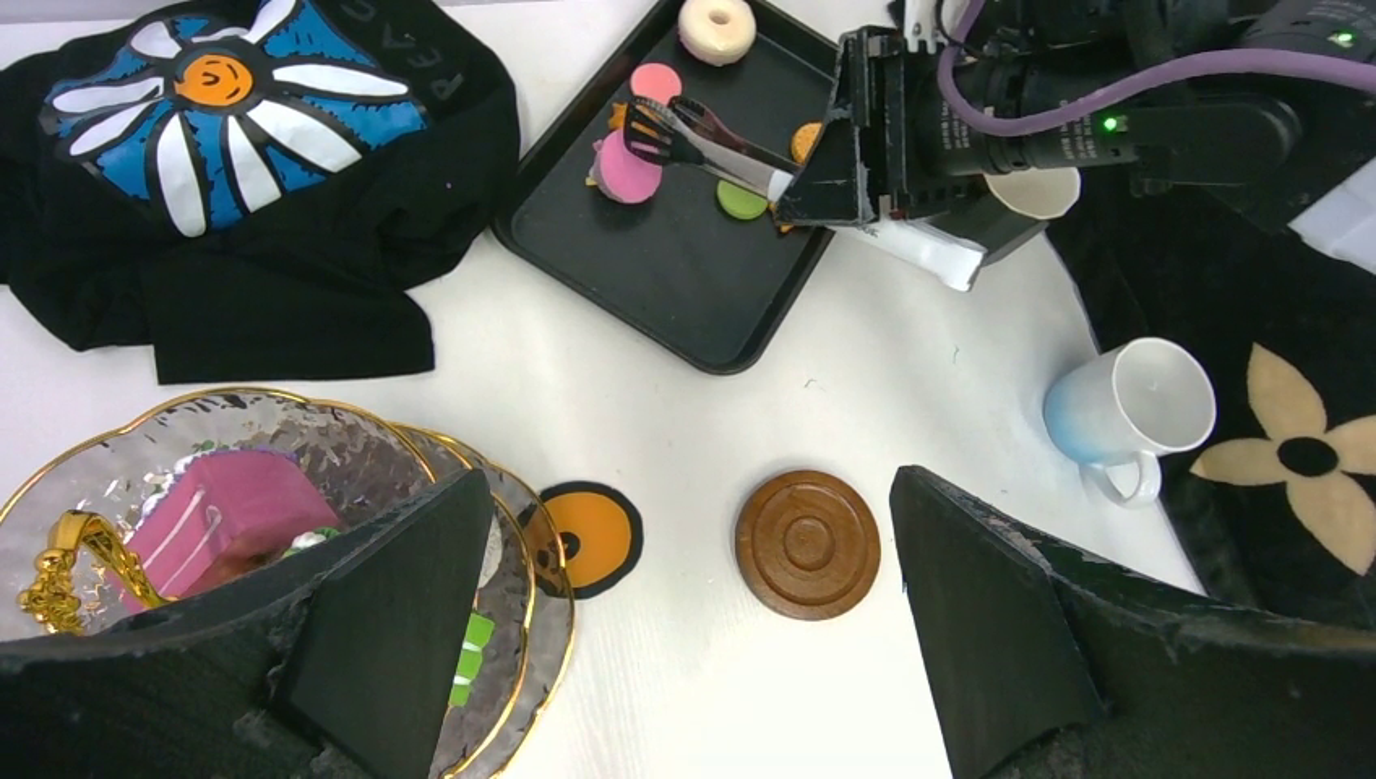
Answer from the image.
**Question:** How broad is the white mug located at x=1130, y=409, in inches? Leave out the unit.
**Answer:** 4.5

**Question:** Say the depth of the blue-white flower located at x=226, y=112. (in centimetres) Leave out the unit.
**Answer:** 44.0

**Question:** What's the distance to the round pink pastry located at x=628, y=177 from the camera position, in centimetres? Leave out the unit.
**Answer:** 54.5

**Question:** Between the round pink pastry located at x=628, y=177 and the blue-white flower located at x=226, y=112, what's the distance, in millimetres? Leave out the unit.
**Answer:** 267

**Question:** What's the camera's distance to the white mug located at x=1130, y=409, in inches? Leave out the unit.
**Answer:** 21.7

